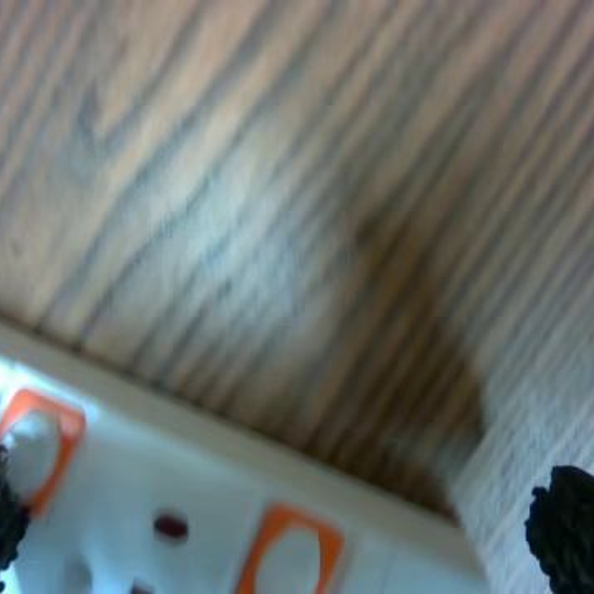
How far away from the viewer does the white power strip sit? Use a full sentence. Answer: The depth of the white power strip is 9.9 cm.
Is the white power strip higher or lower than the gripper's aim point in the wrist camera, and by what distance? Use a full sentence. Answer: The up/down move of the end effector in its own frame that lines it up with the white power strip is 0.6 cm down.
how far sideways is the white power strip from the tool tip
Use a full sentence. Answer: The left/right gap between the gripper fingers and the white power strip measures 1.8 cm left.
